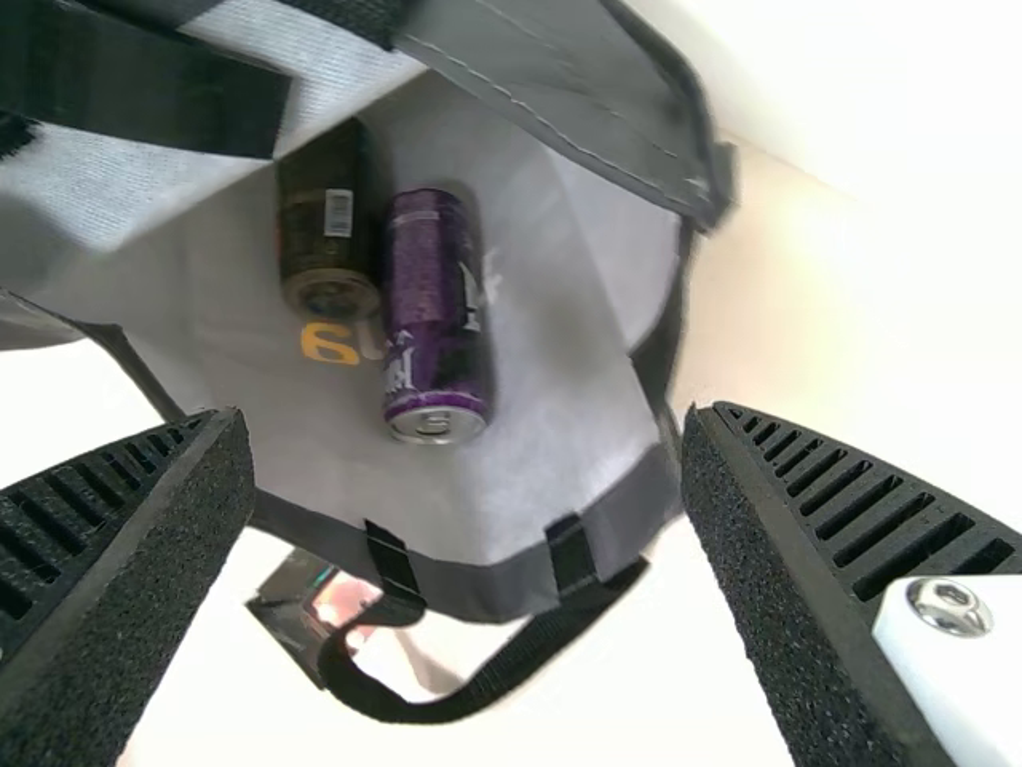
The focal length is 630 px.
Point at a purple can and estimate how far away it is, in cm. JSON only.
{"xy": [438, 360], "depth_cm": 33.9}
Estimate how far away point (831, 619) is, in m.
0.064
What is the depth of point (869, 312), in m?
0.375
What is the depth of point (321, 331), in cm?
38.3
